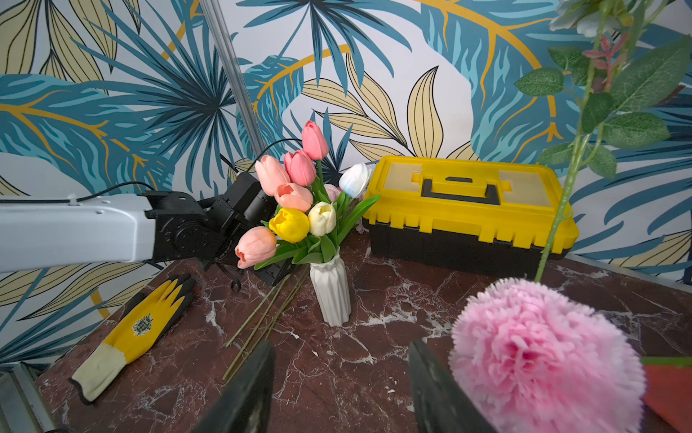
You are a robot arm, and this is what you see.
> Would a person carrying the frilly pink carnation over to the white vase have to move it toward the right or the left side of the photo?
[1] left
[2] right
1
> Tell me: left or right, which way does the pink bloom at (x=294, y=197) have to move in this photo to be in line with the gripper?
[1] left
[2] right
2
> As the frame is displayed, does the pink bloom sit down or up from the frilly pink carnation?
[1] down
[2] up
2
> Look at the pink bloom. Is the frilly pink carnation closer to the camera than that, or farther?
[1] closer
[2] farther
1
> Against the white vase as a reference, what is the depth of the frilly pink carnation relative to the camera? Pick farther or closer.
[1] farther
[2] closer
2
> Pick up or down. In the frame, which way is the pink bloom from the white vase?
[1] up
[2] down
1
